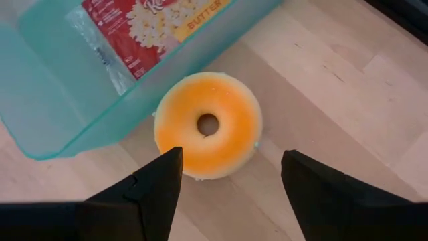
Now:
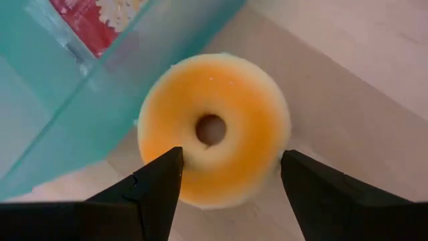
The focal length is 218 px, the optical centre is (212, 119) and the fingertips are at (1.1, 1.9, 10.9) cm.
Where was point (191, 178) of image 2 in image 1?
[191, 157]
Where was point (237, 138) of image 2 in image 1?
[226, 132]
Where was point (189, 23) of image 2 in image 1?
[203, 50]
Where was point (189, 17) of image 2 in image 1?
[204, 46]
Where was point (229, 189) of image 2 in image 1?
[218, 166]
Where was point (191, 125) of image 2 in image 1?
[194, 120]
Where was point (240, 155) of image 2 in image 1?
[227, 143]
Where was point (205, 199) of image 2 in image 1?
[200, 173]
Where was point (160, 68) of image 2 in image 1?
[176, 78]
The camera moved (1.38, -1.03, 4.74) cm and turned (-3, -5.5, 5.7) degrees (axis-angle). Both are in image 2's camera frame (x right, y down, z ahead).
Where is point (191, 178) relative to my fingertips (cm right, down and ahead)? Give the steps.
In image 1: (191, 157)
Lens distortion: small
With the camera's turn undone = (191, 157) rotated by (3, 5.5, -5.7) degrees = (215, 146)
Disparity in y = 146 - 178 = -32 px
Pixels from centre = 146 - 119 = 27 px
Depth = (focal length * move down - pixels from centre * move ahead) / disparity = (218 * (-1.03) - 27 * 4.74) / (-32) = (-224.54 - 127.98) / (-32) = -352.52 / (-32) = 11.0 cm
Right of the camera = (x - centre x) * depth / focal length = (191 - 212) * 11.0 / 218 = -1.1 cm
Down from the camera = (y - centre y) * depth / focal length = (178 - 119) * 11.0 / 218 = 3.0 cm
Offset = (right, down, depth) - fingertips = (-1.1, 3.0, 11.0) - (1.1, 1.9, 10.9) = (-2.2, 1.1, 0.1) cm
Between the fingers? maybe
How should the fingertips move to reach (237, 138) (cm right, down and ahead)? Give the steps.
In image 1: (226, 132)
Lens distortion: small
With the camera's turn undone = (226, 132) rotated by (3, 5.5, -5.7) degrees = (248, 118)
Disparity in y = 118 - 138 = -20 px
Pixels from centre = 118 - 119 = -1 px
Depth = (focal length * move down - pixels from centre * move ahead) / disparity = (218 * (-1.03) - (-1) * 4.74) / (-20) = (-224.54 - (-4.74)) / (-20) = -219.8 / (-20) = 11.0 cm
Right of the camera = (x - centre x) * depth / focal length = (237 - 212) * 11.0 / 218 = 1.3 cm
Down from the camera = (y - centre y) * depth / focal length = (138 - 119) * 11.0 / 218 = 1.0 cm
Offset = (right, down, depth) - fingertips = (1.3, 1.0, 11.0) - (1.1, 1.9, 10.9) = (0.2, -0.9, 0.1) cm
Between the fingers? yes
